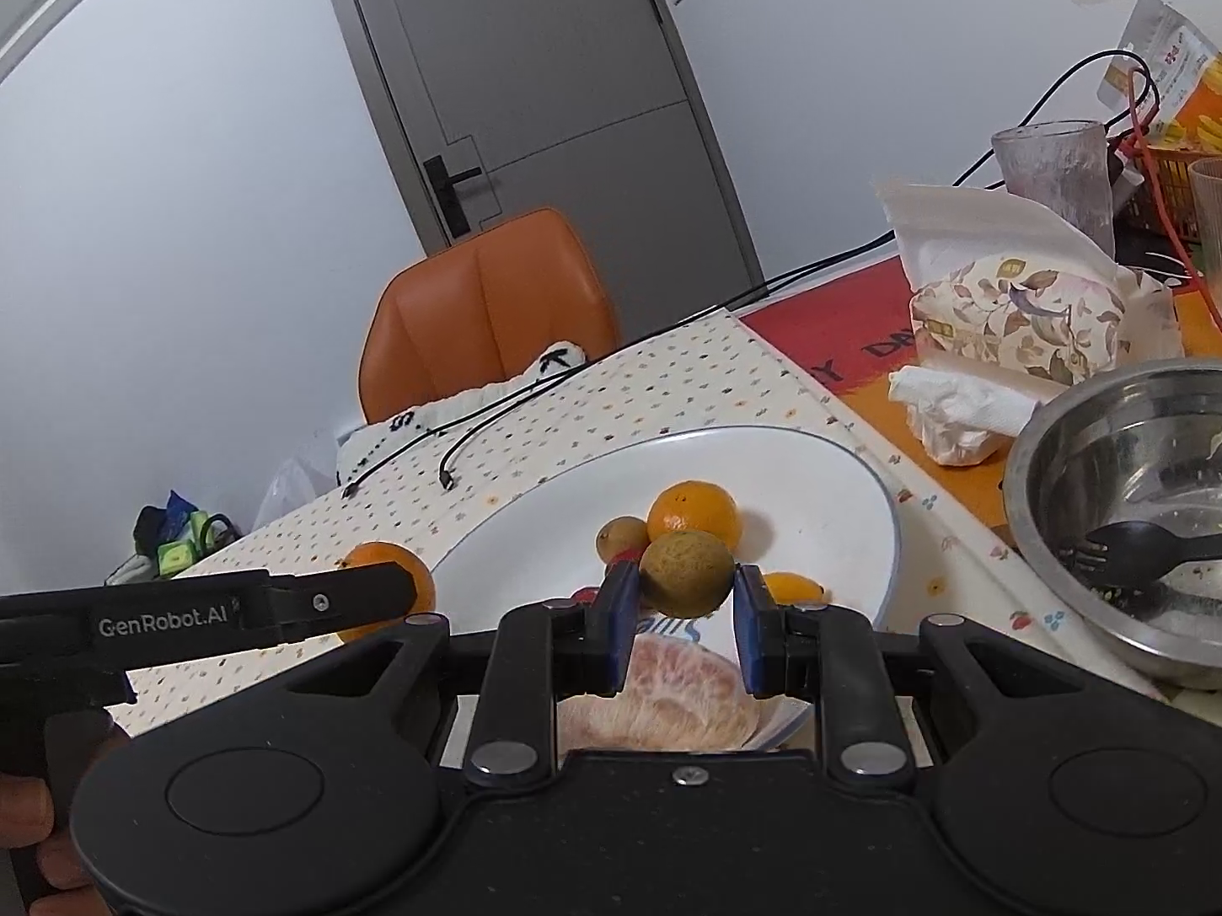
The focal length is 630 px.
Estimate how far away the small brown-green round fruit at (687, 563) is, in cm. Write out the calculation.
Physical span ~ 1.9 cm
Edge pixels: (687, 531), (687, 618)
Span in the image = 618 - 531 = 87 px
Distance = focal length * physical span / span in the image = 630 * 1.9 / 87 = 13.8 cm
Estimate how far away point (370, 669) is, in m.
0.077
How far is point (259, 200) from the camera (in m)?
1.390
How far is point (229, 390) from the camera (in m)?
1.522
